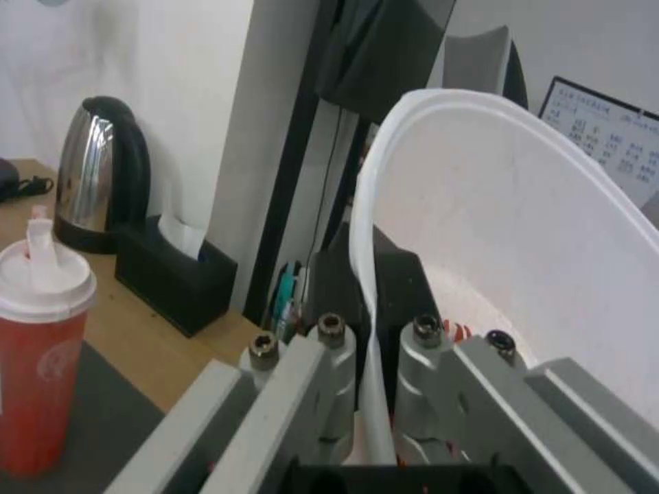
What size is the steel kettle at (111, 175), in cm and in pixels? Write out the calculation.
True span ≈ 19.9 cm
Edges: (59, 169), (150, 180)
Apparent span = √((150 - 59)² + (180 - 169)²) = 92 px
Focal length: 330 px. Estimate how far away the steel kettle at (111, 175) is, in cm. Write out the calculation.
Distance from the camera = focal length · true span / apparent span = 330 · 19.9 / 92 = 71.4 cm
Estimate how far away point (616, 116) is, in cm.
186.7
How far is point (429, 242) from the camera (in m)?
0.211
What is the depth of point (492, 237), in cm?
21.7
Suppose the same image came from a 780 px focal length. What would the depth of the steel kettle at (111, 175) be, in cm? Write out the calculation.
Distance from the camera = focal length · true span / apparent span = 780 · 19.9 / 92 = 168.7 cm
